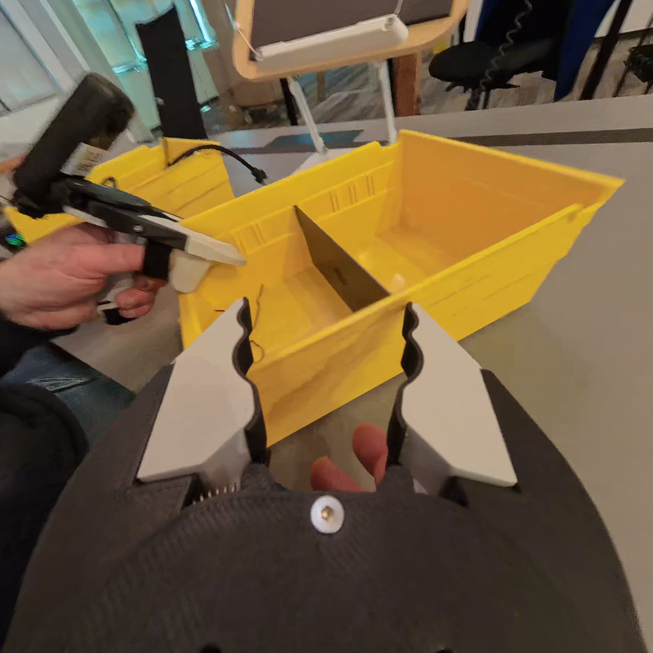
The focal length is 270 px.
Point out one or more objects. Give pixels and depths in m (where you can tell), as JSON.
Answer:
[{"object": "black divider", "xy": [339, 268]}, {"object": "yellow bin", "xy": [477, 282], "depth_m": 0.166}, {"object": "black cable", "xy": [240, 162]}, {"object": "black office chair", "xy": [473, 67], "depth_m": 1.362}]

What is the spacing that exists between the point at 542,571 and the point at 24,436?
342 millimetres

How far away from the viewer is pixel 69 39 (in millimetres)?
3470

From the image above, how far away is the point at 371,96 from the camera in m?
3.446

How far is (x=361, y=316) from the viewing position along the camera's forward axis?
140 millimetres

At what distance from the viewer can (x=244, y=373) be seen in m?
0.104

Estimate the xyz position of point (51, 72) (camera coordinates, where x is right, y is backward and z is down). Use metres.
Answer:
(-3.634, -3.625, -3.355)

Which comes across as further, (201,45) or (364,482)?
(201,45)

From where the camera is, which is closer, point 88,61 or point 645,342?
point 645,342

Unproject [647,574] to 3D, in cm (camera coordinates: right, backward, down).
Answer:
(15.7, -13.4, 12.2)

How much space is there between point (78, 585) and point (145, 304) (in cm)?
27.9

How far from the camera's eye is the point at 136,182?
499 millimetres

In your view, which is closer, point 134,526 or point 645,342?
point 134,526

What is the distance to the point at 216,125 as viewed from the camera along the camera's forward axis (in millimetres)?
4122

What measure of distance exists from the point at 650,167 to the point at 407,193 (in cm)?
30.5

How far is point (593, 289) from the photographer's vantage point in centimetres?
24.2

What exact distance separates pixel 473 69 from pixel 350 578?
1.987 meters

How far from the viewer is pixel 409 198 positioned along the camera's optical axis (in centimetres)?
31.3
